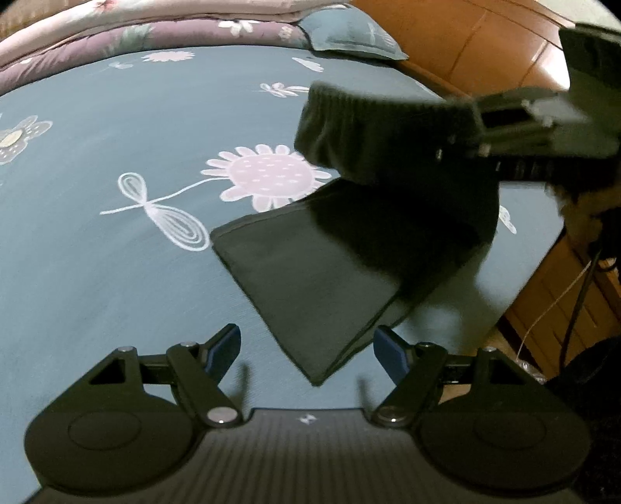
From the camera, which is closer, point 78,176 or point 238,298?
point 238,298

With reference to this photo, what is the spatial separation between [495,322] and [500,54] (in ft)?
3.182

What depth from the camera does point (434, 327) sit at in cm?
24.2

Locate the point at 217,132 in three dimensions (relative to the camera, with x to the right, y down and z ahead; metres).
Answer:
(-0.119, -0.175, 0.346)

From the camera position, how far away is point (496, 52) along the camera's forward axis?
0.632m

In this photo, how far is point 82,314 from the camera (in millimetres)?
164

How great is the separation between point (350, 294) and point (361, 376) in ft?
0.213

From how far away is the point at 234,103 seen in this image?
415mm

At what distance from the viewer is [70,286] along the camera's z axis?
17.1 centimetres

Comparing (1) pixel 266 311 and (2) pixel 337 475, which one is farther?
(1) pixel 266 311

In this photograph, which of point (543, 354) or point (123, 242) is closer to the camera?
point (123, 242)

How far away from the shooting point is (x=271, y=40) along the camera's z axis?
2.486ft

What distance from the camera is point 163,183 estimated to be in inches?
10.32

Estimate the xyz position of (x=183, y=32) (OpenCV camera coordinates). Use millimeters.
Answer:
(-370, -688, 598)

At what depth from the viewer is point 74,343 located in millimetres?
150

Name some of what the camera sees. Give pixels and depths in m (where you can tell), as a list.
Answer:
- dark green garment (321,279): 0.230 m
- teal flowered bedsheet (97,240): 0.202 m
- teal pillow (349,35): 0.769 m
- brown headboard (484,42)

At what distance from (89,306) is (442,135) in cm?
25.8

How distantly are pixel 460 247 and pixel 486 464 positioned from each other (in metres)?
0.311
